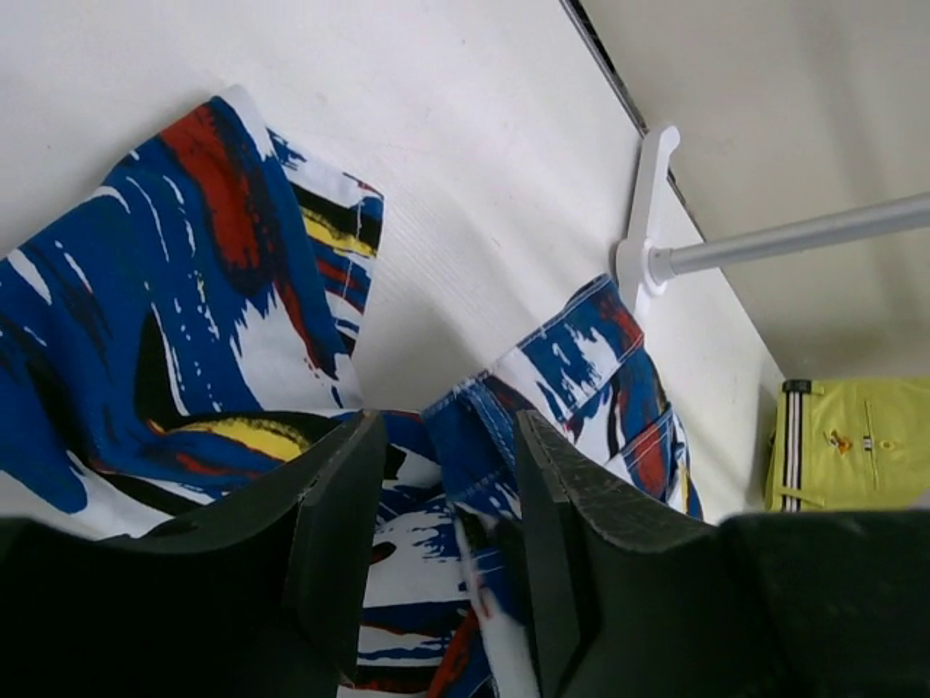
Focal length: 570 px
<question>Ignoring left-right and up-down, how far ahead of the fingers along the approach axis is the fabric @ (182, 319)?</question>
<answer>~0.075 metres</answer>
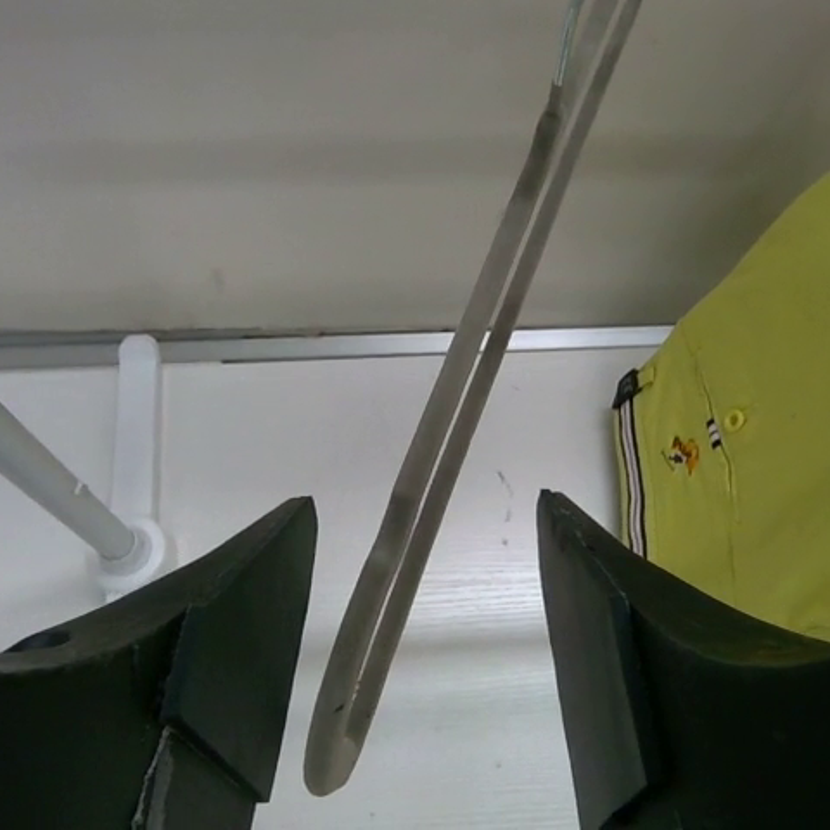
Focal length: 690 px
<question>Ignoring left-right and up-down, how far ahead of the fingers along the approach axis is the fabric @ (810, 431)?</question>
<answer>~0.144 metres</answer>
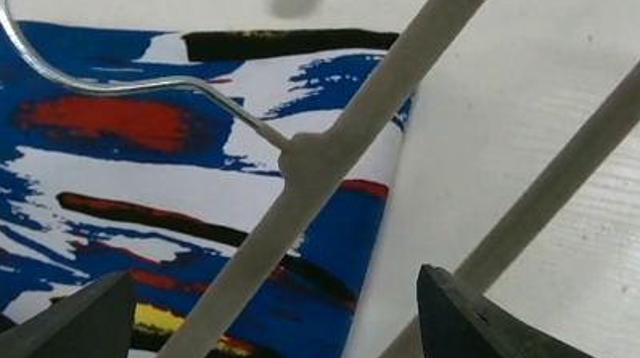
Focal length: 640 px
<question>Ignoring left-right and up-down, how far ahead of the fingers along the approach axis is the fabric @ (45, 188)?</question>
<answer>~0.150 metres</answer>
